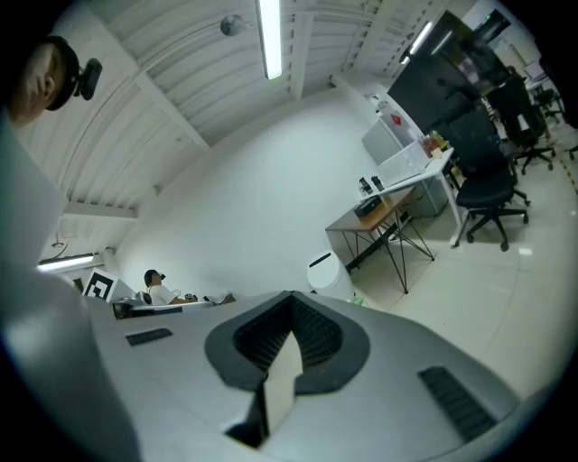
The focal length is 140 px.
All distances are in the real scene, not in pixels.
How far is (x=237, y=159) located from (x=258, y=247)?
1292mm

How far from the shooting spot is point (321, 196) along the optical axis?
181.2 cm

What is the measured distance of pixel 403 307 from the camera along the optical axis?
822mm

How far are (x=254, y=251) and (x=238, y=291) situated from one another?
0.643 m

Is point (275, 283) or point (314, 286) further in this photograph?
point (275, 283)

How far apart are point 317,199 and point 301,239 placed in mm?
580

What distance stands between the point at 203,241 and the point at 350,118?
3046 mm

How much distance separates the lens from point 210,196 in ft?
5.718

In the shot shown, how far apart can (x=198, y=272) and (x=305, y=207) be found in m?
1.815

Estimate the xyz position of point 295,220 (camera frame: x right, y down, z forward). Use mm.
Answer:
(61, -85, 1791)

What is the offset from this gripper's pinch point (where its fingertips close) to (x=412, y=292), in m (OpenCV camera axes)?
(1.033, 0.506, 0.757)

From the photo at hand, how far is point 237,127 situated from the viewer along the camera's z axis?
1.767 meters

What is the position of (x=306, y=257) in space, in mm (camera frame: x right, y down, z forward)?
(207, 411, 1793)

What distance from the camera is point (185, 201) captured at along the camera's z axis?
172.5cm

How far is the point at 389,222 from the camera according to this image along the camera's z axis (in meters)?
1.806

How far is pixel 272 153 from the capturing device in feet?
5.857

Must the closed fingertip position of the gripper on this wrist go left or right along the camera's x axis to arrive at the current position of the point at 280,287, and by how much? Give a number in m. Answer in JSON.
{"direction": "left", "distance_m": 0.140}

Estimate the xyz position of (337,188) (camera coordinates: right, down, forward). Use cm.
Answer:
(64.8, -54.7, 182.4)

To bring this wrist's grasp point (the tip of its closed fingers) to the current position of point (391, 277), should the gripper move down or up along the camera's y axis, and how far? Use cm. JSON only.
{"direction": "down", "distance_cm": 47.8}

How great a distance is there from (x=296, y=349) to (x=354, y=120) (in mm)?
3333

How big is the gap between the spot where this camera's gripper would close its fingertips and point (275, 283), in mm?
1824

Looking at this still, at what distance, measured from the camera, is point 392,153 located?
1.442 metres

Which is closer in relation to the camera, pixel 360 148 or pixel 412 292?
pixel 412 292

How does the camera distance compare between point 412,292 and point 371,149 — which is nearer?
point 412,292

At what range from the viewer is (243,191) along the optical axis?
1763mm
